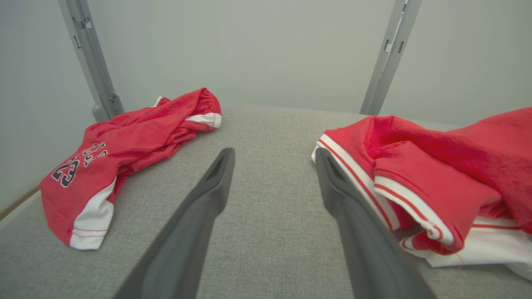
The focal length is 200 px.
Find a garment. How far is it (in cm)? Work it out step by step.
Pixel: (128, 142)
Endpoints: (51, 229), (186, 93)
Size in pixels = √((186 − 51)² + (229 − 93)²) = 192 px
Actual size ≈ 23.1 cm
Depth = focal length × actual size ÷ size in pixels = 200 × 23.1 ÷ 192 = 24.1 cm
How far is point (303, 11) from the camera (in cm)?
59.5
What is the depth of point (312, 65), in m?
0.676
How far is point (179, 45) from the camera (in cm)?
66.8
